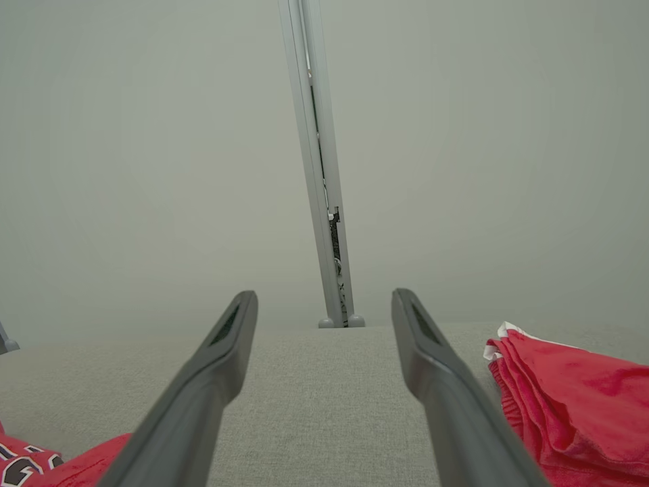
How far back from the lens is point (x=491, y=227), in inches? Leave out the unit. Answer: 27.0
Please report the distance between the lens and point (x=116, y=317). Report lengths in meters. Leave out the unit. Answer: 0.853
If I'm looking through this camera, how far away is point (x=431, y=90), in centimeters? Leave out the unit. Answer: 64.5
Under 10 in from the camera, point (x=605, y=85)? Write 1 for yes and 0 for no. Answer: 0
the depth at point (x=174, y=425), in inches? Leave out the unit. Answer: 2.3
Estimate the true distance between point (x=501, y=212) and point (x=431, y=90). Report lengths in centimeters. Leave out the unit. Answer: 27.4
